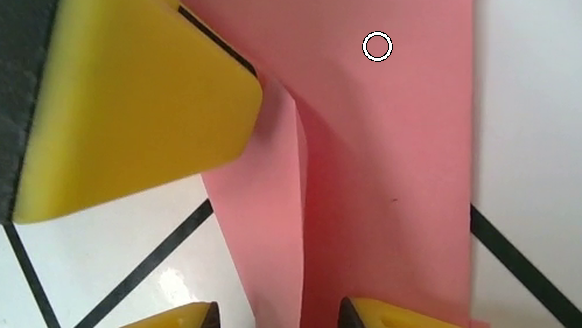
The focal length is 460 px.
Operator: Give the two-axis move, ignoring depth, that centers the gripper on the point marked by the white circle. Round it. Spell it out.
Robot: right: two centimetres; up: five centimetres
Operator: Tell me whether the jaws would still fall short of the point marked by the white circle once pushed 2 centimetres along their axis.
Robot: yes
